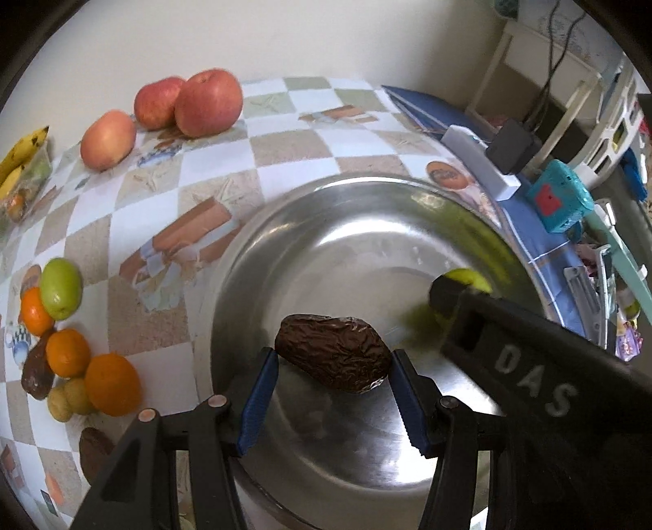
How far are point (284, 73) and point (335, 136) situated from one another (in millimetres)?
213

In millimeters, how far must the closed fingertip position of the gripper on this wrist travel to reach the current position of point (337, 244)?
72

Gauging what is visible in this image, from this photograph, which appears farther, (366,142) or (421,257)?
(366,142)

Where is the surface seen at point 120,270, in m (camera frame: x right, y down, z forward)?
(-0.151, -0.012, 0.134)

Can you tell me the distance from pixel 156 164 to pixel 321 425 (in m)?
0.257

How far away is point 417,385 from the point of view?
85 millimetres

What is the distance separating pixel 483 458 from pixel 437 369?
76 millimetres

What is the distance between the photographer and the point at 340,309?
0.493ft

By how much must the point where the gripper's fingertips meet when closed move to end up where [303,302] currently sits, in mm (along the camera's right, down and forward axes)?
(-15, -25, 17)

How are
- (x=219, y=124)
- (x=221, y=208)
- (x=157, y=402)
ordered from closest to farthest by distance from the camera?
1. (x=157, y=402)
2. (x=221, y=208)
3. (x=219, y=124)

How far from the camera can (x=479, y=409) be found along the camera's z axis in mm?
135

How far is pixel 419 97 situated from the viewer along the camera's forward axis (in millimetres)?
350

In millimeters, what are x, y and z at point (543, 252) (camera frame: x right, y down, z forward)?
(245, -39, 209)

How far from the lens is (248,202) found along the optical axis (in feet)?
0.547

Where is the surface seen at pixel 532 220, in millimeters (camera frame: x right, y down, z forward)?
(258, -85, 235)

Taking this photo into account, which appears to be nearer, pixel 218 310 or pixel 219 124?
pixel 218 310

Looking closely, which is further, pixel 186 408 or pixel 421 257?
pixel 421 257

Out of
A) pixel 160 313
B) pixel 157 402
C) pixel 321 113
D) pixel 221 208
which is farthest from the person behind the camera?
pixel 321 113

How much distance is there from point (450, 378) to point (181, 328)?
171 millimetres

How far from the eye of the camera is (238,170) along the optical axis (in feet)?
0.582

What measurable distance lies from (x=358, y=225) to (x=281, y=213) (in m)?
0.058

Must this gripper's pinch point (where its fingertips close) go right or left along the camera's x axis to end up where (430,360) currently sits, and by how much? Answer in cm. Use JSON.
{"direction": "right", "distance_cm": 6.4}

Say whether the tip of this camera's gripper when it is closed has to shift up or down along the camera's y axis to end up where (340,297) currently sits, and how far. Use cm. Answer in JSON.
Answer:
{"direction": "up", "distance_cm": 2.8}

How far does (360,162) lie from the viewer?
0.199 metres

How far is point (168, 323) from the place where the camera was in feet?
0.424

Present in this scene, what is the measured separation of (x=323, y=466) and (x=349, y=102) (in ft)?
1.273

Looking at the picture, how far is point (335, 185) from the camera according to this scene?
0.151m
